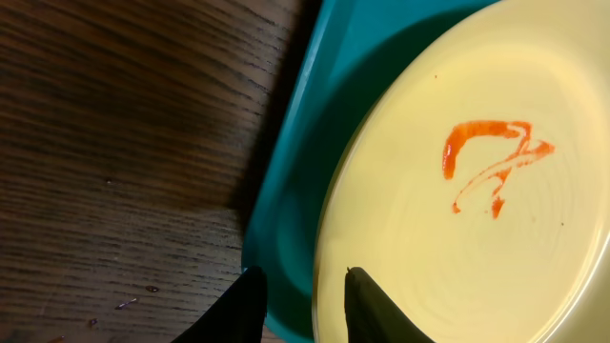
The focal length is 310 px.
Give the two-axis move, ignoring depth, that centers the gripper on the turquoise tray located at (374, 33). Answer: 2.5 cm right / 6.8 cm up.
Robot self-check: advance 3 cm in gripper direction; still short of the turquoise tray? Answer: Yes.
